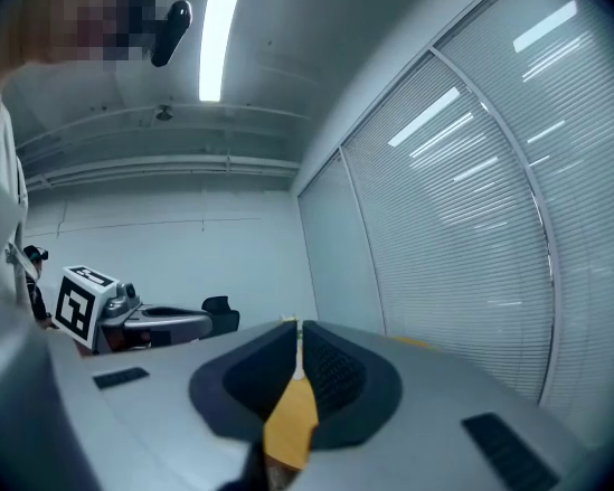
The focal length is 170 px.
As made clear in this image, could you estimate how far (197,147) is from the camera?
2.057 meters

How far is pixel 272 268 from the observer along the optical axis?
87.80 inches

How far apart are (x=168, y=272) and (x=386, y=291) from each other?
7.927 ft

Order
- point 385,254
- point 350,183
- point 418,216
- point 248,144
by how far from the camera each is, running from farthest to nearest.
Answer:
point 248,144
point 350,183
point 385,254
point 418,216

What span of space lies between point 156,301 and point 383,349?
8.311 ft

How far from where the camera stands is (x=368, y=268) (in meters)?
1.350

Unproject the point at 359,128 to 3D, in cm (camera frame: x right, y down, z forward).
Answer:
(46.6, -100.4, 123.9)

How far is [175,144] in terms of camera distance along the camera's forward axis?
193.3cm

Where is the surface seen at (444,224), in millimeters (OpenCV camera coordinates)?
(767, -109, 796)

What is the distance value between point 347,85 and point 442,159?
1.203m

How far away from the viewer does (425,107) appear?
0.727 metres

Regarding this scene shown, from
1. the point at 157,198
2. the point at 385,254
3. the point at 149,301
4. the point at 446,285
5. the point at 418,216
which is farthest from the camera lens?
the point at 157,198

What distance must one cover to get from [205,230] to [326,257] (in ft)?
5.356

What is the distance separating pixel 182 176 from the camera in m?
2.076

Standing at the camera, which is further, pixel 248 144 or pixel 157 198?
pixel 248 144

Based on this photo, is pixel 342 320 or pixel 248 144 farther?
pixel 248 144

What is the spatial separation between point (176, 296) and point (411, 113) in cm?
289.9

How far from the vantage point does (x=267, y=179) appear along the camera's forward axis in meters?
2.603

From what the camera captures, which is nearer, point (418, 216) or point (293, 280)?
point (418, 216)

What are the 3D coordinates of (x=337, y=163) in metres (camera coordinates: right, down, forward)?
(0.311, -0.818, 1.578)

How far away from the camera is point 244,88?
5.404 ft

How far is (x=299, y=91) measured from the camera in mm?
1839

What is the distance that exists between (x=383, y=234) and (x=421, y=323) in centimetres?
67.7
